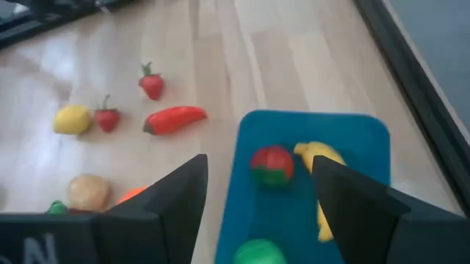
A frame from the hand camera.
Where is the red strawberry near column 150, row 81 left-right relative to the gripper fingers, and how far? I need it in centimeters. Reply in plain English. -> The side offset from the fingertips to the red strawberry near column 150, row 81 works out to 13.1 centimeters left.
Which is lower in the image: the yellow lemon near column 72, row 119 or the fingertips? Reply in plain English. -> The fingertips are lower in the image.
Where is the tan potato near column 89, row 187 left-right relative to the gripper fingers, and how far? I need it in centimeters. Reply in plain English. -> The side offset from the fingertips to the tan potato near column 89, row 187 works out to 19.2 centimeters left.
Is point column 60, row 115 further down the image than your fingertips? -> No.
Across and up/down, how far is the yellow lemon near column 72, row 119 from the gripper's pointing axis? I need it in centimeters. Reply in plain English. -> The in-plane displacement from the gripper axis to the yellow lemon near column 72, row 119 amounts to 25.0 centimeters left and 5.1 centimeters down.
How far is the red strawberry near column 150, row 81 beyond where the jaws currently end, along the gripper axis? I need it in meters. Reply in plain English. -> Along where the gripper points, the separation between its tips and the red strawberry near column 150, row 81 is 0.247 meters.
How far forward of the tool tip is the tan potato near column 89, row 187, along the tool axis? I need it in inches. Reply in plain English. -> Ignoring sideways offset, the tan potato near column 89, row 187 is ahead of the fingertips along the tool axis by 6.0 inches.
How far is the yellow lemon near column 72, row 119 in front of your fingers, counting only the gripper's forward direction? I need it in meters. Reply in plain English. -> Measured along the approach axis, the fingertips are short of the yellow lemon near column 72, row 119 by 0.233 meters.
